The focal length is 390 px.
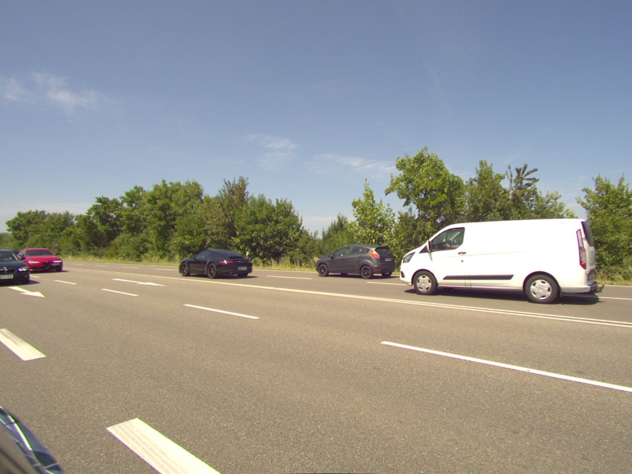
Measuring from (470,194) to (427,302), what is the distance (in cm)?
1541

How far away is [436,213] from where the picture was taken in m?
22.0

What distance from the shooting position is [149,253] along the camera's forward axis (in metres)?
47.4

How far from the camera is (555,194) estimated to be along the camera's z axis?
19580 mm

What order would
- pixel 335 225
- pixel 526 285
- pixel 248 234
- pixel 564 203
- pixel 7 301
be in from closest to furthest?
1. pixel 526 285
2. pixel 7 301
3. pixel 564 203
4. pixel 335 225
5. pixel 248 234

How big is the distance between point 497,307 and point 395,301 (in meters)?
2.37

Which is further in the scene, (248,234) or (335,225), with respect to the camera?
(248,234)

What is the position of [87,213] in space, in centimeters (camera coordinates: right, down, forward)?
(-3500, -351, 6197)

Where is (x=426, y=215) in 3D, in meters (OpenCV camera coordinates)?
(6.74, -1.25, 23.84)

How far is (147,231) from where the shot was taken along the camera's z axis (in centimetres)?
4781

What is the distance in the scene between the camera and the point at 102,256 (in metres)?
59.3

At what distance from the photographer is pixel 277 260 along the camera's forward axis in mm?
32371

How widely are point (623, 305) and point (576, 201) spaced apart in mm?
13424

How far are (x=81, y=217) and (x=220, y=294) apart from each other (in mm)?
65996

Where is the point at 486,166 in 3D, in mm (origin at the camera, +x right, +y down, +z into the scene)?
(10195, -4102, 23080)

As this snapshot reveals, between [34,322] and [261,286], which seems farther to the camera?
[261,286]

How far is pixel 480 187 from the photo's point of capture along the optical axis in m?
20.5

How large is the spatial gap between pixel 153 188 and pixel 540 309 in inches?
1714

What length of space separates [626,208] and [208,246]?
31891 mm

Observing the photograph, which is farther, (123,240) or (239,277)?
(123,240)

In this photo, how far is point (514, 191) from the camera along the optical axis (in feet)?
64.1

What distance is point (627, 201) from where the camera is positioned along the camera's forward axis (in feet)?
61.3

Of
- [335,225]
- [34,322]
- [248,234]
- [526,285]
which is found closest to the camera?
[34,322]
